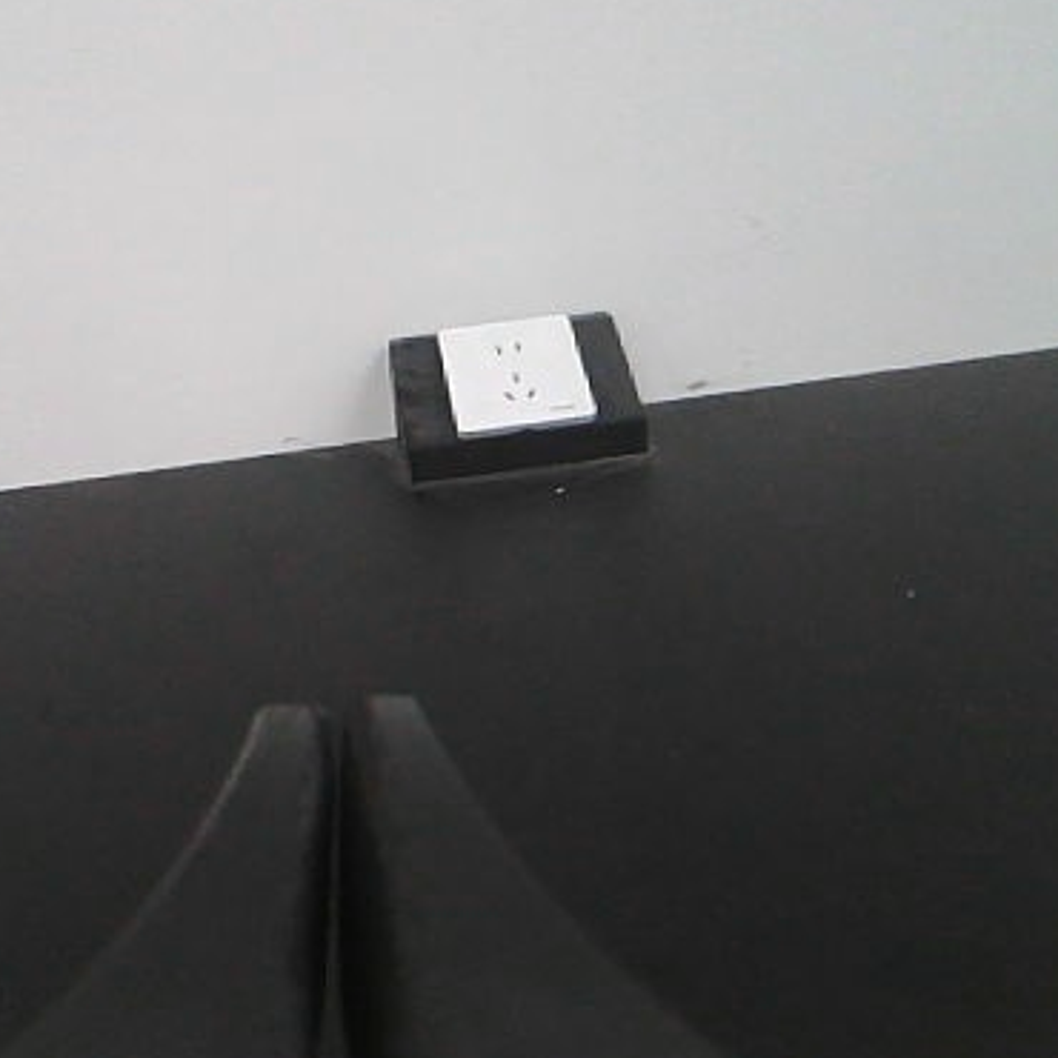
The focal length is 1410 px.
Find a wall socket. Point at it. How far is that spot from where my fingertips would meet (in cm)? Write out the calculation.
Where the fingertips would meet: at (338, 797), depth: about 12.0 cm
Wall socket: at (516, 376), depth: about 87.4 cm
Forward = object depth - fingertip depth = 87.4 - 12.0 = 75.4 cm
Right of the fingertips: about 11.1 cm
Down from the fingertips: about -7.2 cm
Distance = sqrt(forward^2 + right^2 + down^2) = sqrt(75.4^2 + 11.1^2 + (-7.2)^2) = 76.6 cm
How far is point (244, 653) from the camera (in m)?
0.666
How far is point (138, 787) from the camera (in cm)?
56.8
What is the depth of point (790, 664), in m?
0.600
